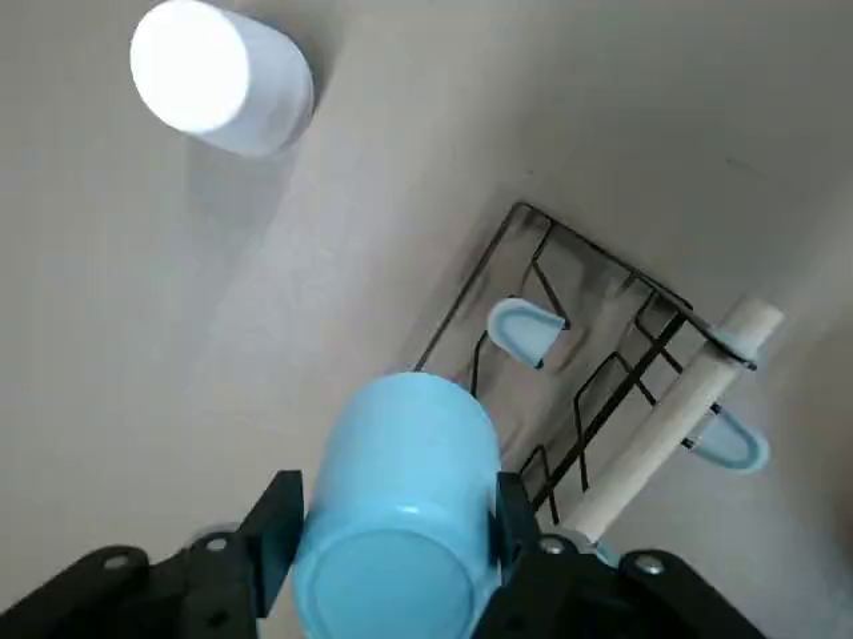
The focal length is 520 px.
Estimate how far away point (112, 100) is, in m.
0.317
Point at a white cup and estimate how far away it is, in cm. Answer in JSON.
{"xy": [219, 79], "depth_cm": 23.6}
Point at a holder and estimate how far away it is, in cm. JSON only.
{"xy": [608, 386], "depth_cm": 35.4}
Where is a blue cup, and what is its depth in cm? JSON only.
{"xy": [395, 534], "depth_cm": 12.4}
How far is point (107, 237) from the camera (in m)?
0.342
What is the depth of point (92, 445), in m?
0.388
